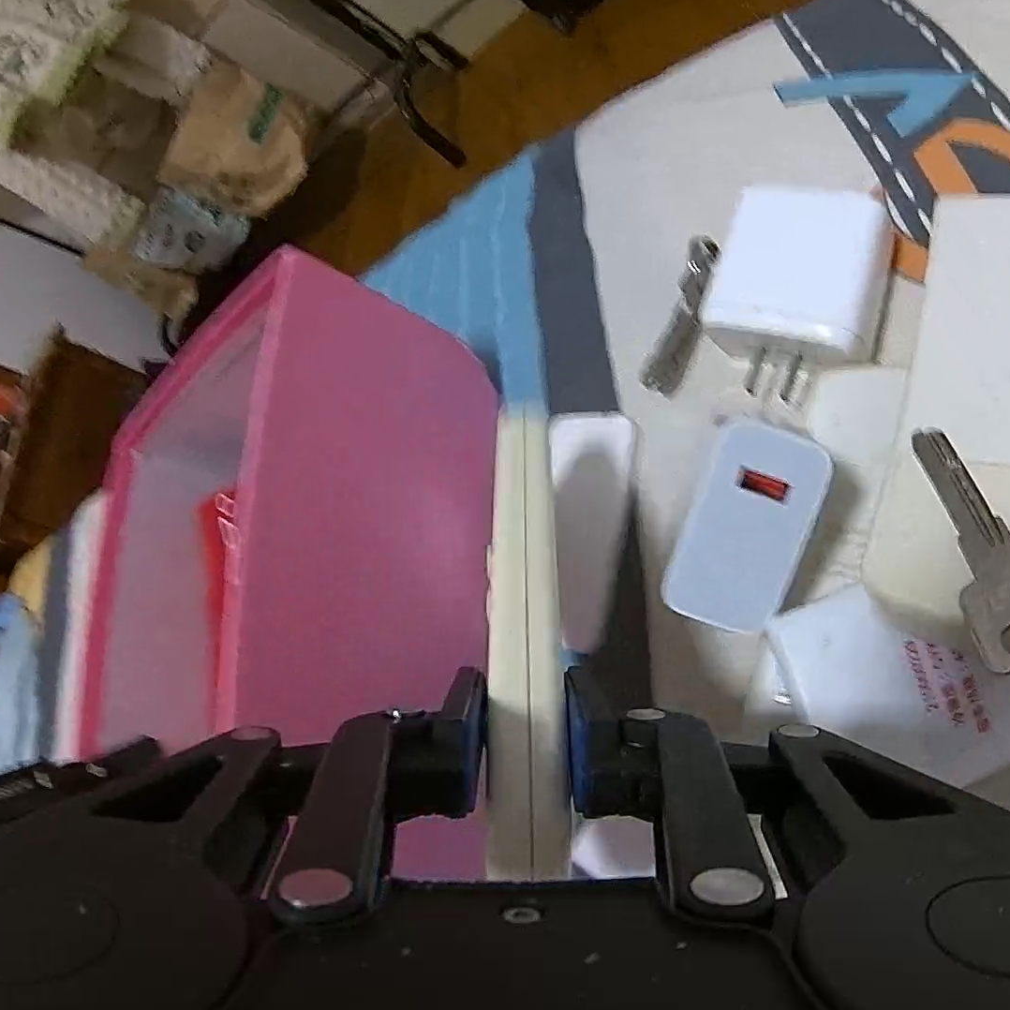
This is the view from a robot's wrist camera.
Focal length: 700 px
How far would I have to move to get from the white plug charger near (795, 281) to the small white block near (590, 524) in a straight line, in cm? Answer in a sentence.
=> Measured in 3D, the distance from the white plug charger near (795, 281) to the small white block near (590, 524) is 10.7 cm.
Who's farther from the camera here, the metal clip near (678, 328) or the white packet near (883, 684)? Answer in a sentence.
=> Of the two, the metal clip near (678, 328) and the white packet near (883, 684), the farther is the metal clip.
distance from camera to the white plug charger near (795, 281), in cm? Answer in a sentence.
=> The white plug charger near (795, 281) sits 18.8 cm from the camera.
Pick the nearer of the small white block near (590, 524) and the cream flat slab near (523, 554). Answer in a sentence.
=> When the small white block near (590, 524) and the cream flat slab near (523, 554) are compared by distance to the camera, the closer is the cream flat slab.
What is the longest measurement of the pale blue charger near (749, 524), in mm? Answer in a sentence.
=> The overall length of the pale blue charger near (749, 524) works out to 50 mm.
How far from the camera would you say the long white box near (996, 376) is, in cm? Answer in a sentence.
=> Seen from the camera, the long white box near (996, 376) lies at a depth of 13.4 cm.
